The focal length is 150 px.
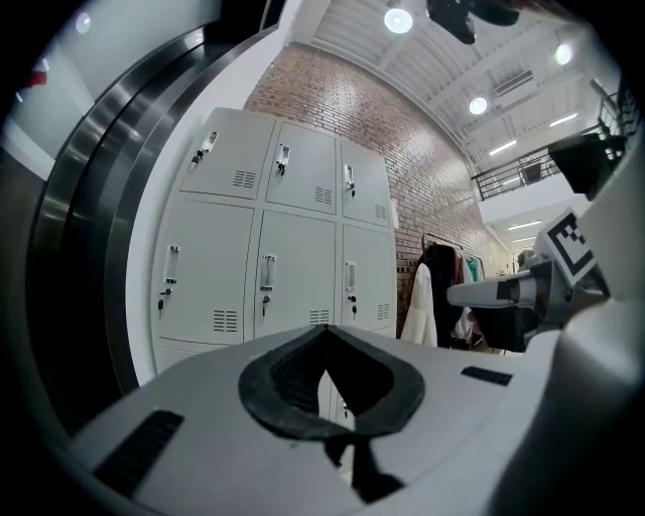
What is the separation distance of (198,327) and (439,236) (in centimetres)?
232.2

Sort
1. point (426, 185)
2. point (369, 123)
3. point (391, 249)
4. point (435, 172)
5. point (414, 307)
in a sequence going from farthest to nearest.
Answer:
1. point (435, 172)
2. point (426, 185)
3. point (369, 123)
4. point (414, 307)
5. point (391, 249)

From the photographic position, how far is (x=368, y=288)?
1.891ft

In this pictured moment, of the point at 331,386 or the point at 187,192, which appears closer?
the point at 187,192

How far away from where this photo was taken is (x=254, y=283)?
417 millimetres

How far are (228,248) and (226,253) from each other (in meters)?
0.016

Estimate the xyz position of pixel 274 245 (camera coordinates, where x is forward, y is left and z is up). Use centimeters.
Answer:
(45.7, 15.4, 3.2)

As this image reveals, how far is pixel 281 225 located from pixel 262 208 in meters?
0.084

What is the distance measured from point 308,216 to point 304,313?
328mm

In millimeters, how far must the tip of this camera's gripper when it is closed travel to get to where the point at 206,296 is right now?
422

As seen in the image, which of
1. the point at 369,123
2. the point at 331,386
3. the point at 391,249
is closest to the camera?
the point at 331,386

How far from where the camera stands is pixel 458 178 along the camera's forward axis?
2628mm

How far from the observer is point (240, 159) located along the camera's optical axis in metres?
0.441

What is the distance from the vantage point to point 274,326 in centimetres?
42.0

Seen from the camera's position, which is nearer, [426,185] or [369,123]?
[369,123]

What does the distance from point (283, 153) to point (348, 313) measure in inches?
25.63

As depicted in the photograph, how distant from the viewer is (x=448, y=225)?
1879mm

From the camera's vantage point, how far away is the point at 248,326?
0.389m

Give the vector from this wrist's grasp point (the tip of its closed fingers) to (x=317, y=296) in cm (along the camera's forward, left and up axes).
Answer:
(37.9, 2.9, -8.1)

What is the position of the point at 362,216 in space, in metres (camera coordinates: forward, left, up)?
(0.618, -0.159, 0.167)

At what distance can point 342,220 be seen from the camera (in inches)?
22.52

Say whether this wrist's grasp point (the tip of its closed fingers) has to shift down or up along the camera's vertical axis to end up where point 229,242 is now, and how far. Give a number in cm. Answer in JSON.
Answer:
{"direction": "up", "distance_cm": 9.3}

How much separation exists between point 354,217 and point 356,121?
157.3 cm

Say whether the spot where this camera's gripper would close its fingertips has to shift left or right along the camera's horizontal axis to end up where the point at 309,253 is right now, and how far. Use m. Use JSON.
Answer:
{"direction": "left", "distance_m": 0.056}

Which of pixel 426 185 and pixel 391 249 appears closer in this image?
pixel 391 249

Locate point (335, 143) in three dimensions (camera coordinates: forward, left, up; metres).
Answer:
(0.626, -0.050, 0.534)

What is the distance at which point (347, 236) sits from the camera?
1.872 feet
